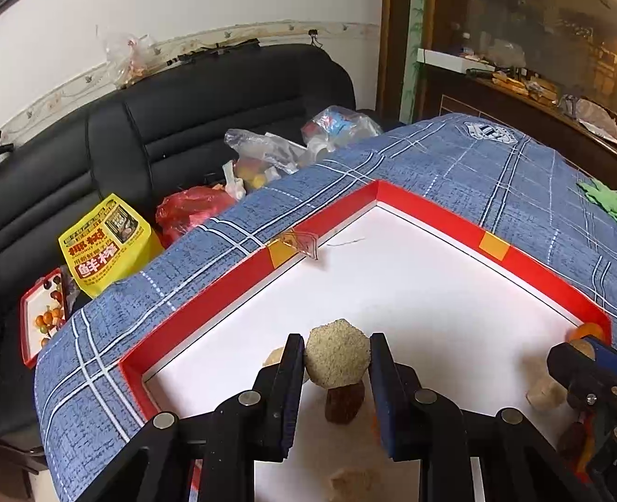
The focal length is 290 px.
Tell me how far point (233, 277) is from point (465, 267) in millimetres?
182

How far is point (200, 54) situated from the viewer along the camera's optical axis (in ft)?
2.850

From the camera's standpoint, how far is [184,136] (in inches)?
33.34

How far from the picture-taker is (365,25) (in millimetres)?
1139

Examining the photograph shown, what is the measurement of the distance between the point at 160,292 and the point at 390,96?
53.74 inches

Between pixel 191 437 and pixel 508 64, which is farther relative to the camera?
pixel 508 64

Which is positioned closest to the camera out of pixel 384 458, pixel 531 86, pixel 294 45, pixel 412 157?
pixel 384 458

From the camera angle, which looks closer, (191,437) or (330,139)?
(191,437)

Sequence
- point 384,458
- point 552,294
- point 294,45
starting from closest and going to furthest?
point 384,458
point 552,294
point 294,45

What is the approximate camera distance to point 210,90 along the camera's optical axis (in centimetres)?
84.7

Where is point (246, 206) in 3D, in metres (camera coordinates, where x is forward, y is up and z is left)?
(0.266, 0.042, 0.060)

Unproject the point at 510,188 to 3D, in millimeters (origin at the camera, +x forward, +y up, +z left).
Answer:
(317, 93, -276)

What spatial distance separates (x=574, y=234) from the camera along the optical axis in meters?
0.248

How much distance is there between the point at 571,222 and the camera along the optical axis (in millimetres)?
267

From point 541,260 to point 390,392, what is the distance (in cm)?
26.1

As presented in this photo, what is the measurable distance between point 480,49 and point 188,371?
1.357 metres

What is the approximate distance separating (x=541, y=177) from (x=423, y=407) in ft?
1.604

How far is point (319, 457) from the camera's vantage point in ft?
0.391

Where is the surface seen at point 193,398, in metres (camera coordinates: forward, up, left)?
(0.143, -0.085, 0.070)

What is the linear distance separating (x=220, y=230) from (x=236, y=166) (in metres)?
0.626

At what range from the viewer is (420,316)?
0.181 meters

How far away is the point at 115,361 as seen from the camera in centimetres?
15.0

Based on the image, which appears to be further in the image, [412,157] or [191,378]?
[412,157]
